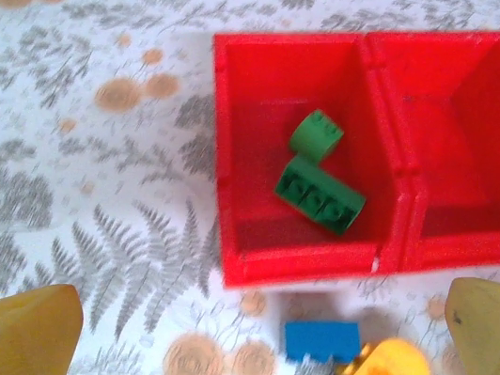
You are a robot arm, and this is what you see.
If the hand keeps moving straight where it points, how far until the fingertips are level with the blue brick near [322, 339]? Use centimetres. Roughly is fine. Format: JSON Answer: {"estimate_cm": 9}
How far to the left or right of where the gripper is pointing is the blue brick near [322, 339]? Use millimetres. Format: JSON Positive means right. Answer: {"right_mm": 40}
